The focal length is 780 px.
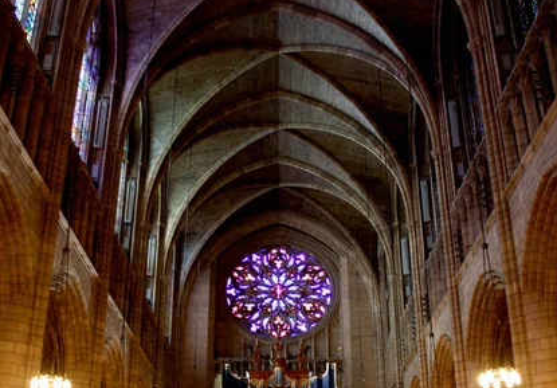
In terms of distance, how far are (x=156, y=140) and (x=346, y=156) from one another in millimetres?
8931

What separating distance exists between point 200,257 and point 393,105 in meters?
14.3

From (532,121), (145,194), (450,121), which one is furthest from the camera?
(145,194)

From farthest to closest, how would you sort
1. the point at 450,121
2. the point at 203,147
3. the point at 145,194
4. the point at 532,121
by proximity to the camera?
the point at 203,147 → the point at 145,194 → the point at 450,121 → the point at 532,121

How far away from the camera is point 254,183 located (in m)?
37.8

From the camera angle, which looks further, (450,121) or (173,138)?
(173,138)

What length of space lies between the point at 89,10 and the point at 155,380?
53.6ft

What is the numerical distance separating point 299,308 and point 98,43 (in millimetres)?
20000

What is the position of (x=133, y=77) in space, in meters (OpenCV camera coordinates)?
(-4.54, -3.65, 24.60)

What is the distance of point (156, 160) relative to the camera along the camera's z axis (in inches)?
1136

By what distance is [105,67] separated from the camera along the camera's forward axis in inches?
959

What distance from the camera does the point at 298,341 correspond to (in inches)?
1532

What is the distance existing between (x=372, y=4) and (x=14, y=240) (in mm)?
14708

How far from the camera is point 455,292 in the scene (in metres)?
22.2

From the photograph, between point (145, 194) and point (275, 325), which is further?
point (275, 325)

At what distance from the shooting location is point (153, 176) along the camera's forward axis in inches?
1132

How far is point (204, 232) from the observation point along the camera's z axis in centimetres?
3815

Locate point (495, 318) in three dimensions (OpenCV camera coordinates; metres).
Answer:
(5.60, 3.21, 20.06)

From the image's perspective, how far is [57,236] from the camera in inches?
672

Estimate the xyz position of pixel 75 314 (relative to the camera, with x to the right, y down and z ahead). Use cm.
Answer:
(-508, 303, 1947)

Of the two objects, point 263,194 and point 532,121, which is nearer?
point 532,121

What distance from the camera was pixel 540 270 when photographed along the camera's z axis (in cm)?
1602

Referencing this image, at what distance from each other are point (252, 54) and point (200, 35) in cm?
303
